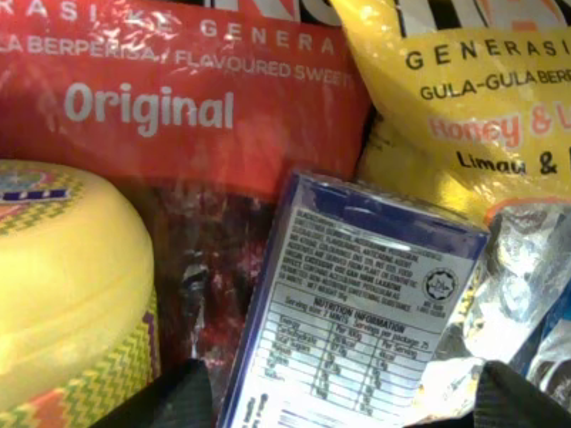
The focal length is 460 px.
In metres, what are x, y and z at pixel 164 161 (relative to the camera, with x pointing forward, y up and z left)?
(0.091, 0.010, 0.022)

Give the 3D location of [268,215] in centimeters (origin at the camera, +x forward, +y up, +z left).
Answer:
(9.7, 0.0, 0.3)

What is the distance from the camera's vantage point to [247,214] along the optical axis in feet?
0.315

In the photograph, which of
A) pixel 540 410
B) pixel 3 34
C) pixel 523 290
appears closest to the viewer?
pixel 540 410

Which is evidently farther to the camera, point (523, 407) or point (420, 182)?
point (420, 182)

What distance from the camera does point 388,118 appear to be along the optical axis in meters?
0.095

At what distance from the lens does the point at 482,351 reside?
0.115 metres

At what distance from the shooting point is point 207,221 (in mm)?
95

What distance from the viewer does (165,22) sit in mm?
89

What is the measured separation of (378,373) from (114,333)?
0.156ft

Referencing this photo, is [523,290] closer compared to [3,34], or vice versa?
[3,34]

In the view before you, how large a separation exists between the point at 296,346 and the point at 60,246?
45 mm

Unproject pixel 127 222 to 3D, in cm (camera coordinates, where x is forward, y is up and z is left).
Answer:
(7.9, -0.1, 2.5)

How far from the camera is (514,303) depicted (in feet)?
0.356

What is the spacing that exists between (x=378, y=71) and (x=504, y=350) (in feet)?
0.260

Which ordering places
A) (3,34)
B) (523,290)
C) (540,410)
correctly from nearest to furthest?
(540,410)
(3,34)
(523,290)

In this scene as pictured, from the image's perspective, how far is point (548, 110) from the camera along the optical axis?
8.1 cm

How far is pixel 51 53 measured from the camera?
0.087 m

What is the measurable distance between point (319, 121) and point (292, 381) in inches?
2.08

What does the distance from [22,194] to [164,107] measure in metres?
0.028

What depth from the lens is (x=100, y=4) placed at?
8.7cm

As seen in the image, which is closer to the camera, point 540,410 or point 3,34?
point 540,410
